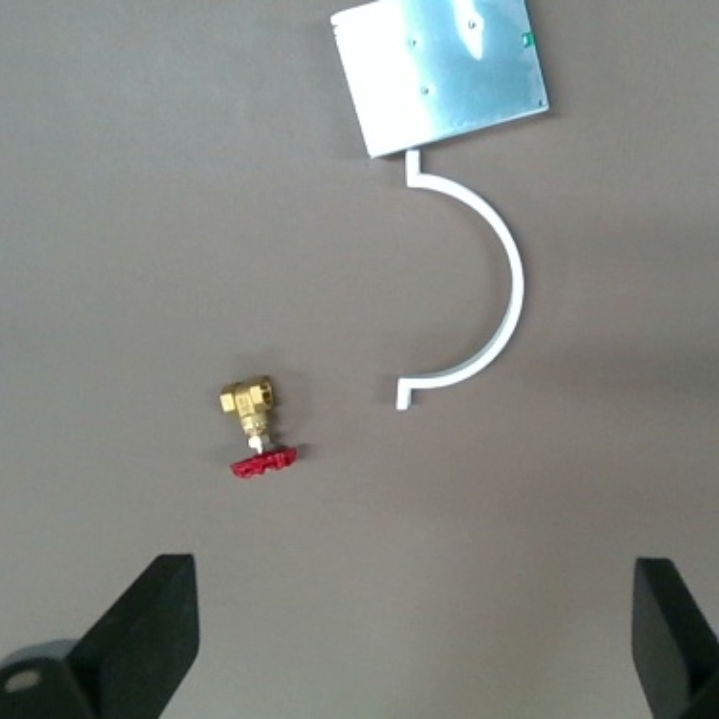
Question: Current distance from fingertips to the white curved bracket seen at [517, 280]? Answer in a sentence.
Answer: The white curved bracket seen at [517, 280] lies roughly 404 millimeters from the fingertips.

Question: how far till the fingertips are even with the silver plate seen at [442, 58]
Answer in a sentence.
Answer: Along the gripper's pointing direction, the silver plate seen at [442, 58] lies ahead of the fingertips by 363 millimeters.

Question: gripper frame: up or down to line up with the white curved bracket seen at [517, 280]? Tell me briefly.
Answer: Go up.

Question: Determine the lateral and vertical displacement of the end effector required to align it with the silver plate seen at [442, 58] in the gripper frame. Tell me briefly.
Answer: The gripper should go 3 millimeters left and 209 millimeters up.

